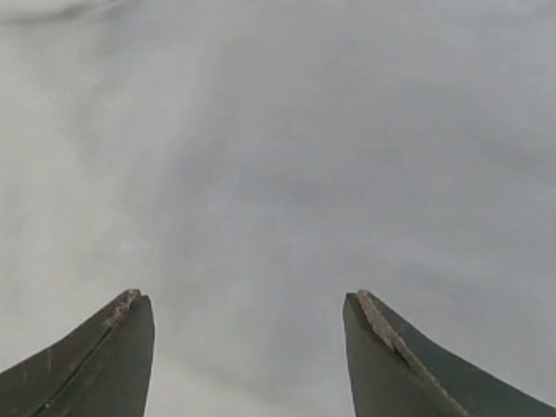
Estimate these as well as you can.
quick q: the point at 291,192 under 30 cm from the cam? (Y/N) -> Y
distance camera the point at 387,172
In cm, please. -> The depth is 23.0 cm.
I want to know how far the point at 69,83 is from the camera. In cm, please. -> 25.1 cm from the camera.
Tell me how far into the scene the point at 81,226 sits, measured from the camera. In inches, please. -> Around 10.3 in.
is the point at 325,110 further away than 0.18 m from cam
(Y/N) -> Y
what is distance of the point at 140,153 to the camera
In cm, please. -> Close to 25.0 cm.
